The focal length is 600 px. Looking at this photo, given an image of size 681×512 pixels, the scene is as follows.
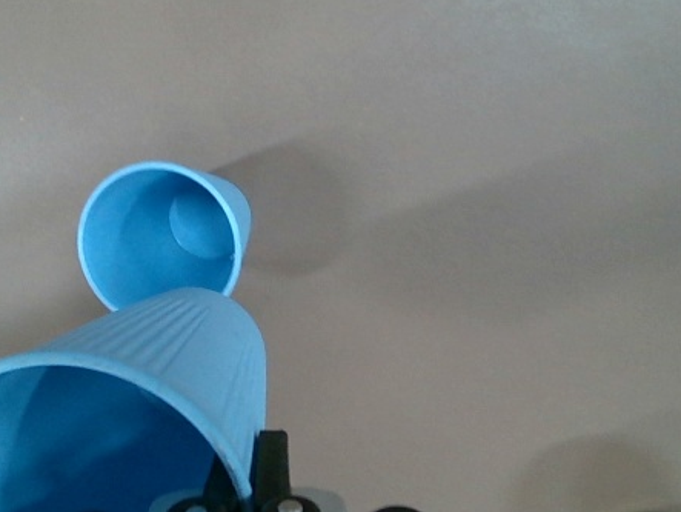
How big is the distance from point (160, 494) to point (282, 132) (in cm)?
24.8

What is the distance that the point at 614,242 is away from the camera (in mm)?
385

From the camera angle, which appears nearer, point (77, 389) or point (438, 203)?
point (77, 389)

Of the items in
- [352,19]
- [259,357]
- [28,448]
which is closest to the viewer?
[28,448]

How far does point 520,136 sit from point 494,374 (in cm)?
15.7

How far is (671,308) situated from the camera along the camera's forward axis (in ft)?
1.28

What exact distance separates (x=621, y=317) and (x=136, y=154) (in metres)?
0.33

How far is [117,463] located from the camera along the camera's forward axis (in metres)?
0.19

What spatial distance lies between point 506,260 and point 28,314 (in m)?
0.34

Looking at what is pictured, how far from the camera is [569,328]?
0.40 meters

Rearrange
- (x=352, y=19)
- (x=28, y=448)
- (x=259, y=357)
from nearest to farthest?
(x=28, y=448) < (x=259, y=357) < (x=352, y=19)

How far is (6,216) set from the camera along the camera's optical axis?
0.40 m

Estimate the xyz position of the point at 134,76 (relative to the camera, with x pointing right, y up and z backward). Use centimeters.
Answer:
(-13.4, 11.7, -37.6)

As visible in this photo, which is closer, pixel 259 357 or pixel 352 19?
pixel 259 357

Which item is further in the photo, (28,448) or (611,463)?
(611,463)

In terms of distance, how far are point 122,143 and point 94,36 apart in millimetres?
71

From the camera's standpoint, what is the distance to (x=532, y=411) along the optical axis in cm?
41.1

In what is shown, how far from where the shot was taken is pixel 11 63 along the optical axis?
1.241 feet

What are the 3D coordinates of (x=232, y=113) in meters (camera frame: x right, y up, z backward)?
(-0.070, 0.092, -0.378)

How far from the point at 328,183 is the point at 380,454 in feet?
0.64

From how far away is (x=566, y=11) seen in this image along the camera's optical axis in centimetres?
35.8

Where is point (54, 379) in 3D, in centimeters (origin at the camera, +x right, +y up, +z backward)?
(-8.9, -3.8, -17.9)

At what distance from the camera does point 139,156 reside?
387 mm
